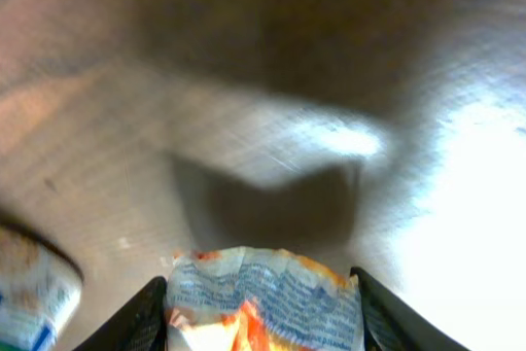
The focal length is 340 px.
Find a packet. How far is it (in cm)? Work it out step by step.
Location: (263, 307)
Opposite edges: (165, 305), (359, 305)
Apparent size = 359 - 165 = 194 px
Physical size ≈ 4.7 cm
Depth = focal length * physical size / apparent size = 340 * 4.7 / 194 = 8.2 cm
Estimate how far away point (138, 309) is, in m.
0.07
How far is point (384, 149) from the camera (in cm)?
7.4
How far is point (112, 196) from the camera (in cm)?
11.3
